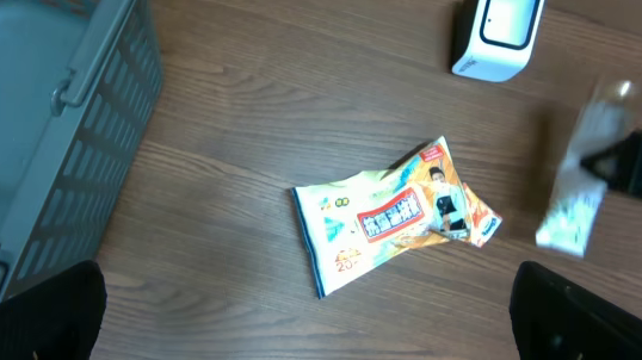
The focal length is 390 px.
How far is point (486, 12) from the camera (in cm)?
50.3
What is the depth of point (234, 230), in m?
0.485
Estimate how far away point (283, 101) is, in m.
0.524
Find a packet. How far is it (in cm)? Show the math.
Position in the image: (383, 212)
Opposite edges: (305, 242), (467, 189)
Span in pixels = √((467 − 305)² + (242 − 189)²) = 170 px
True span ≈ 21.0 cm
Distance = focal length × true span / span in pixels = 390 × 21.0 / 170 = 48.2 cm
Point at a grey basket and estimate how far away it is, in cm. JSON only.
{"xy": [41, 66], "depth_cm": 47.3}
